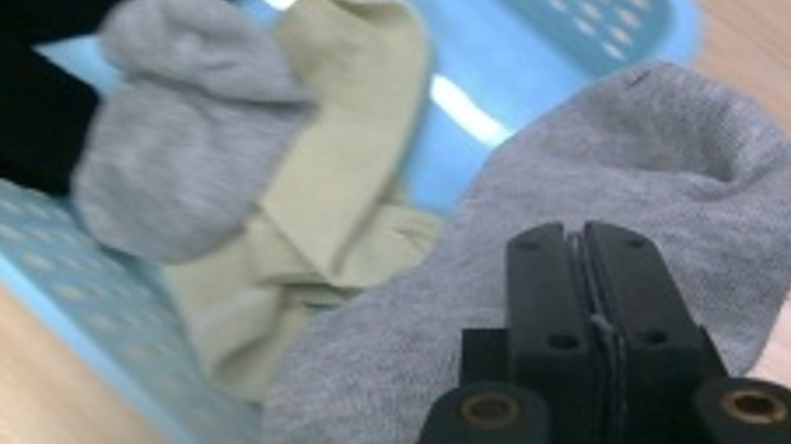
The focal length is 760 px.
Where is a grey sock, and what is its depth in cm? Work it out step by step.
Pixel: (201, 117)
Edges: (101, 111), (286, 146)
Size in pixels = √((286 - 101)² + (146 - 111)²) = 188 px
Actual size ≈ 7.9 cm
Distance = focal length × actual size / size in pixels = 760 × 7.9 / 188 = 31.9 cm
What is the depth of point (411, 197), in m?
0.32
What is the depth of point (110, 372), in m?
0.23
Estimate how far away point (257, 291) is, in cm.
29.3
